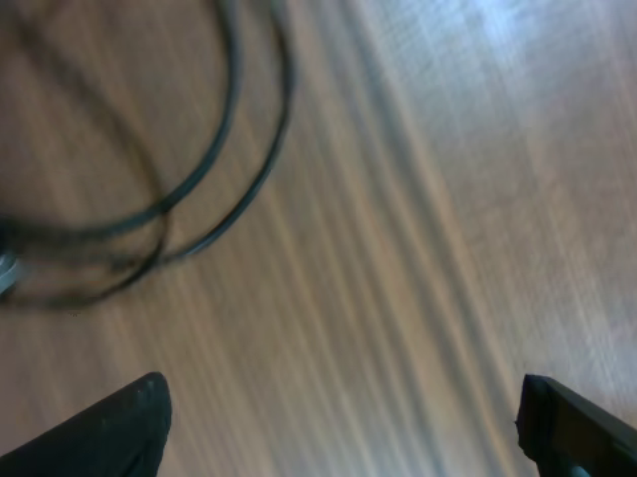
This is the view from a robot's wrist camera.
| camera depth of point (218,82) | 18.1cm |
| real distance point (588,391) to point (80,137) | 24.3cm |
| which nearer point (118,423) or point (588,391) | point (118,423) |
| point (307,199) to point (503,89) dist | 9.8cm |
| point (503,89) depth estimate | 18.0cm |
